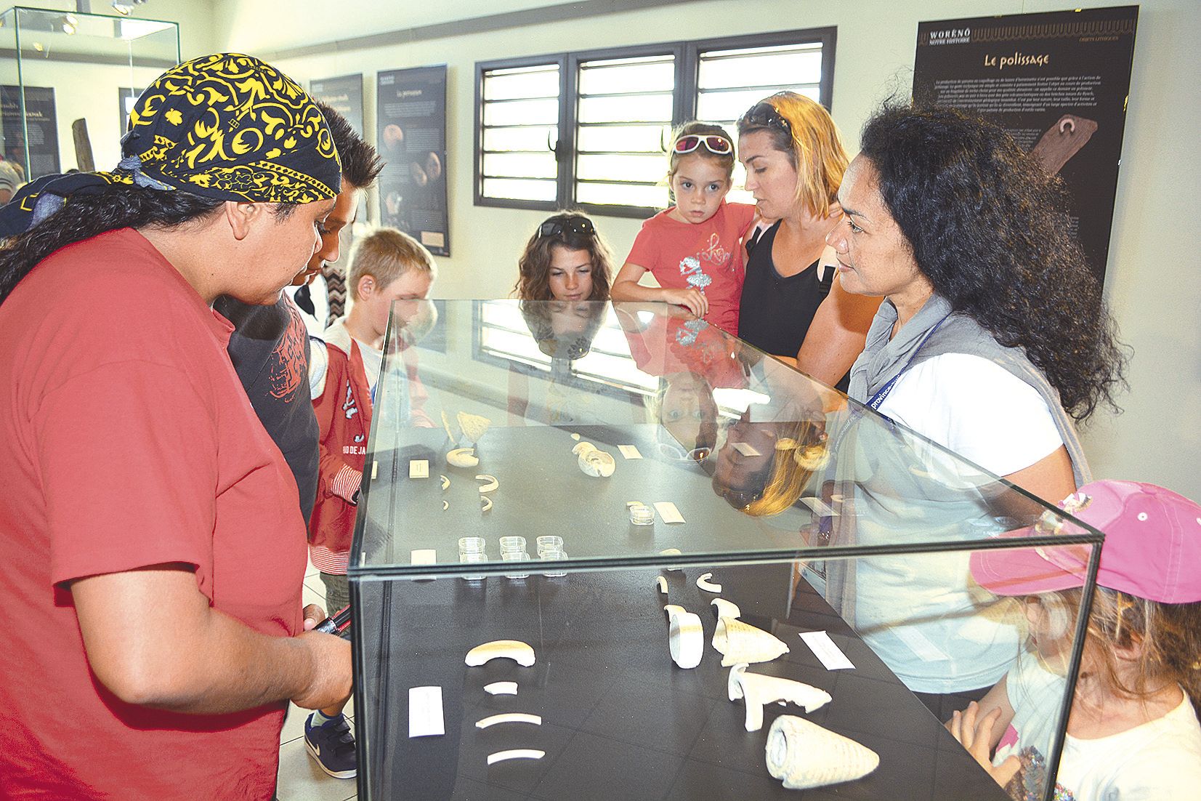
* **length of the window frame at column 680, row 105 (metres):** 1.3
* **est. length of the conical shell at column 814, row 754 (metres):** 0.1
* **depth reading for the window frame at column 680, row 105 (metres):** 3.8
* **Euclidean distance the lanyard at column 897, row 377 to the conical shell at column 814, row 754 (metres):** 0.5
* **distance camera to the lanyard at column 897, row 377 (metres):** 1.3
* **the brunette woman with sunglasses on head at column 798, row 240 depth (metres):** 2.2
